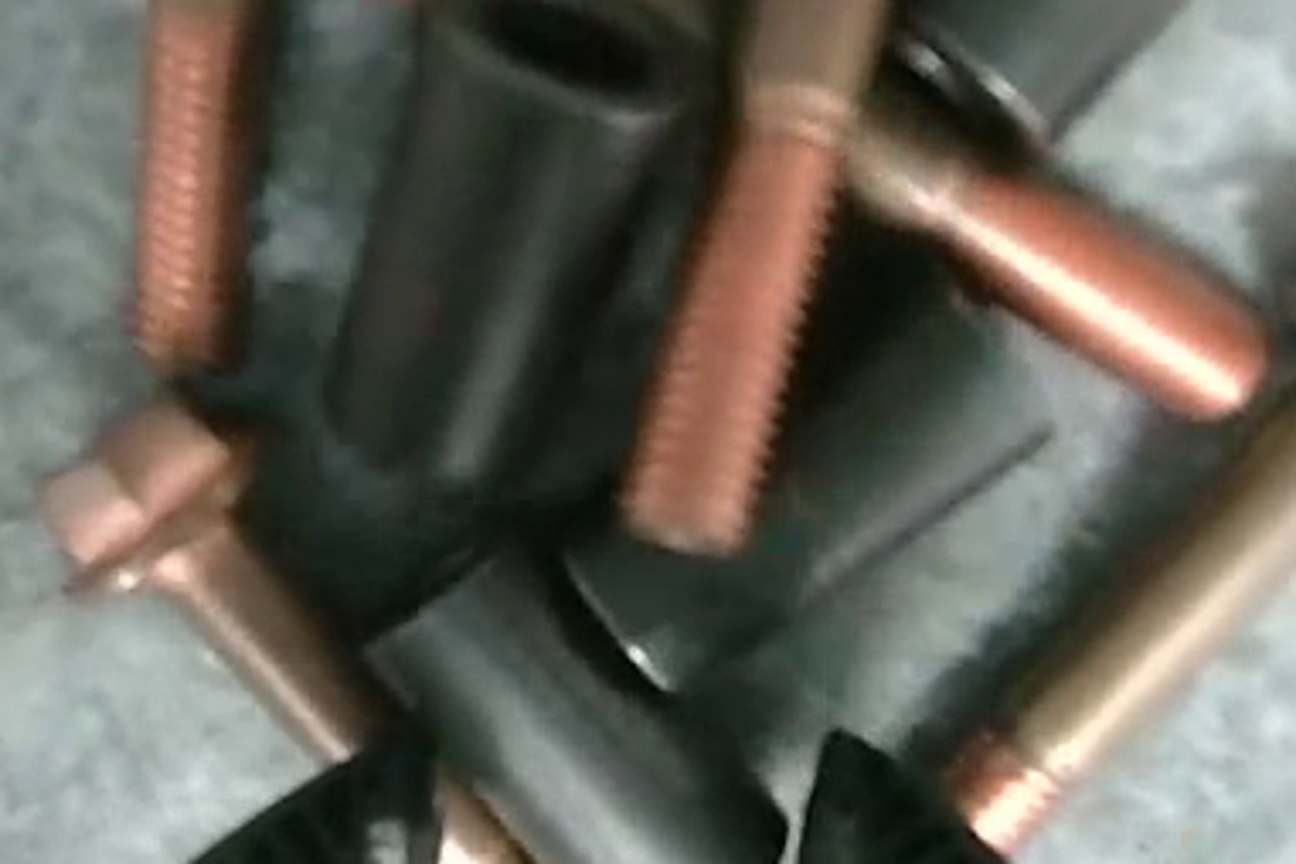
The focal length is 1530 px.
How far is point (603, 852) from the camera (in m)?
0.113
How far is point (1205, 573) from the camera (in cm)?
10.3
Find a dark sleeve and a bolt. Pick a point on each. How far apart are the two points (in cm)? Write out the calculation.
Dark sleeve: at (579, 780), depth ≈ 11.2 cm
Bolt: at (273, 620), depth ≈ 11.6 cm
Gap across the image ≈ 2.6 cm
Depth gap = 11.6 − 11.2 = 0.4 cm
Distance = √(gap across the image² + depth gap²) = √(2.6² + 0.4²) = 2.6 cm
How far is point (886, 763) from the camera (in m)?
0.115
